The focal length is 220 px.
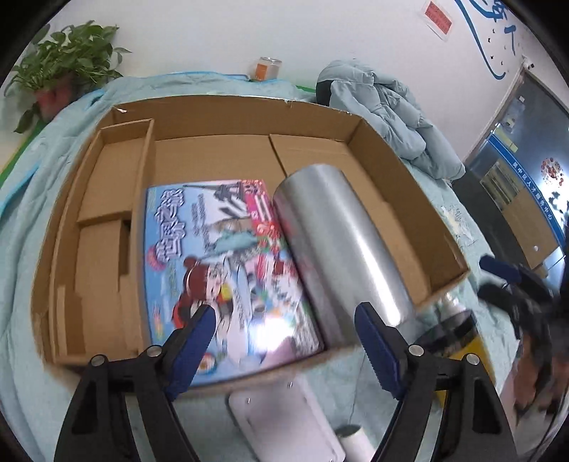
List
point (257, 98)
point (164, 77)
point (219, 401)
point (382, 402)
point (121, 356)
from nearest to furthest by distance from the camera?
point (121, 356) → point (219, 401) → point (382, 402) → point (257, 98) → point (164, 77)

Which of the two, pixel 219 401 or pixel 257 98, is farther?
pixel 257 98

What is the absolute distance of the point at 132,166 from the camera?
18.5cm

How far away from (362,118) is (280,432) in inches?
19.09

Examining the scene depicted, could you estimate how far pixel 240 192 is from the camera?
0.724 feet

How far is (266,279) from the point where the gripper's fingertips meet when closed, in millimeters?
51

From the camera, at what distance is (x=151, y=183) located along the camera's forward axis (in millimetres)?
227

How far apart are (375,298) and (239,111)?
32.7 centimetres

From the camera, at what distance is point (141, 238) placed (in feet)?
0.49

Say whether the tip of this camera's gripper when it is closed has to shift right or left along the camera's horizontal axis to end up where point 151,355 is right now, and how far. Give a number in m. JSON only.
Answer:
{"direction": "left", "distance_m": 0.050}

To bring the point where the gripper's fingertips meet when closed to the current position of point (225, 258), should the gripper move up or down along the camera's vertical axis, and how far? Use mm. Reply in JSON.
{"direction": "up", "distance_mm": 25}

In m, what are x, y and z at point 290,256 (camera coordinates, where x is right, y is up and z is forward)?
(0.005, -0.009, 0.198)

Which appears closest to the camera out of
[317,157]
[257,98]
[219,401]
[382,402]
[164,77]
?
[219,401]

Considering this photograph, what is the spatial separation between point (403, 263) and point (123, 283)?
0.33m

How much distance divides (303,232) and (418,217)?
0.22 m

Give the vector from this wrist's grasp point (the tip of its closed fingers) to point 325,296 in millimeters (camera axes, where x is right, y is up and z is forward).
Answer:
(32, -4, 34)

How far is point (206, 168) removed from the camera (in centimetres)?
27.8

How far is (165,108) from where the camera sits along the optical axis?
0.794 ft

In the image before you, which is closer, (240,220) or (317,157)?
(240,220)

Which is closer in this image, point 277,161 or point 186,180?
point 186,180

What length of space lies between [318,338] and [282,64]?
0.93 meters

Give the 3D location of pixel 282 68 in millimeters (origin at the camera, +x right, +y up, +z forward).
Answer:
(-10, 716, 661)

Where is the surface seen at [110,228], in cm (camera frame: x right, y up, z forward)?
(-16.3, 1.7, 15.6)

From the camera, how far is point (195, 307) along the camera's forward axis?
0.487ft

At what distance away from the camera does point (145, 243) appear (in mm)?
160

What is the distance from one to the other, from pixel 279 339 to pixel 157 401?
0.12 metres

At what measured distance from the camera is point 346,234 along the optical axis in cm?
17.0
